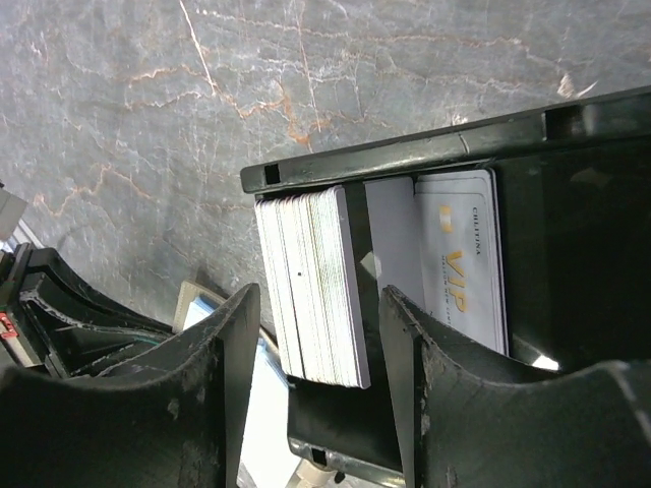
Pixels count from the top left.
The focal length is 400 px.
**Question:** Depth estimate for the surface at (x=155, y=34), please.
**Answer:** 28.4 centimetres

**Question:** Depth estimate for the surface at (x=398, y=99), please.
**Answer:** 19.0 centimetres

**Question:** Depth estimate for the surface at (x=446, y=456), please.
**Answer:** 7.4 centimetres

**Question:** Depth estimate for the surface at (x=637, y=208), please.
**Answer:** 13.8 centimetres

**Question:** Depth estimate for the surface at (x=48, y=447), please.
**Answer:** 4.1 centimetres

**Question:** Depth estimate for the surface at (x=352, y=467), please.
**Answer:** 15.4 centimetres

